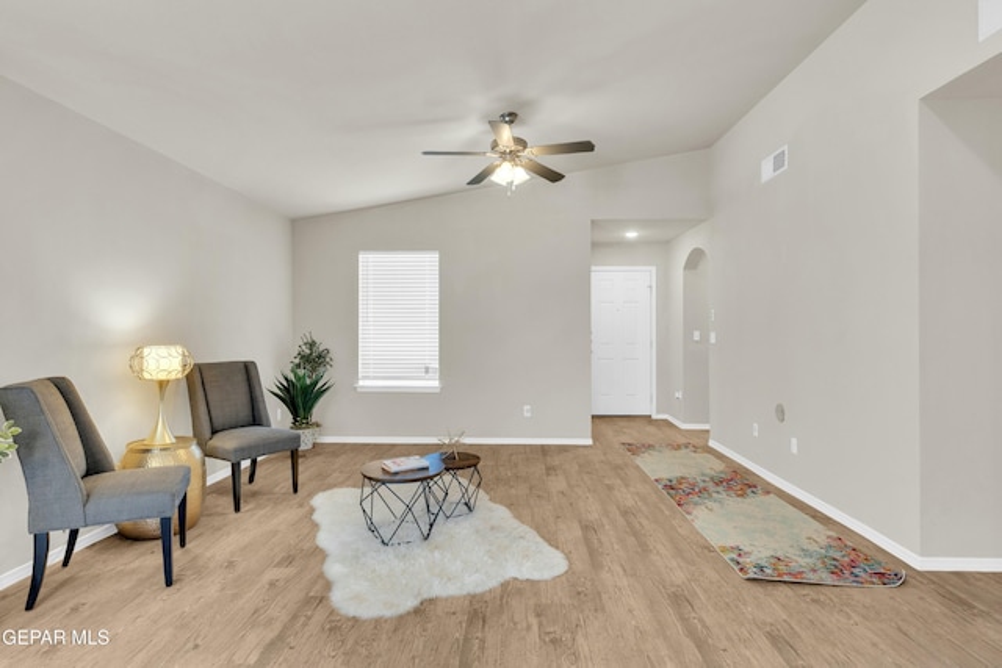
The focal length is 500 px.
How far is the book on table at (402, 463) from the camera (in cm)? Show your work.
Endpoints: (381, 468), (428, 461)
Physical size ≈ 29.1 cm
Apparent size = √((428 - 381)² + (468 - 461)²) = 48 px
Depth = focal length × physical size / apparent size = 500 × 29.1 / 48 = 303.1 cm
